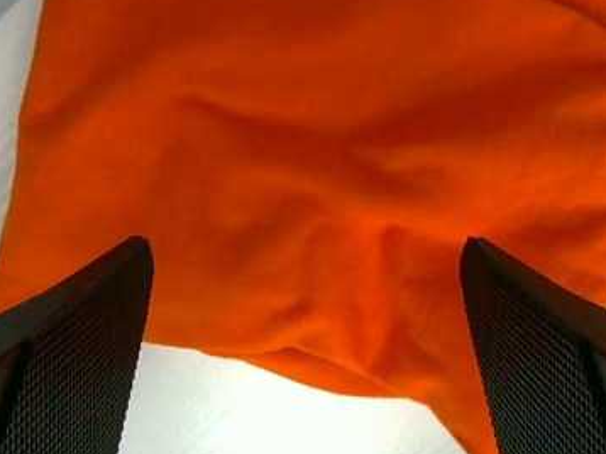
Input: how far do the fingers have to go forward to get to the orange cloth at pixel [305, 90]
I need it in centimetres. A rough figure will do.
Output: 6 cm
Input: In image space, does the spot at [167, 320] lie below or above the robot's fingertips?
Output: below
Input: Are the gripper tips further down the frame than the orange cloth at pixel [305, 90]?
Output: yes
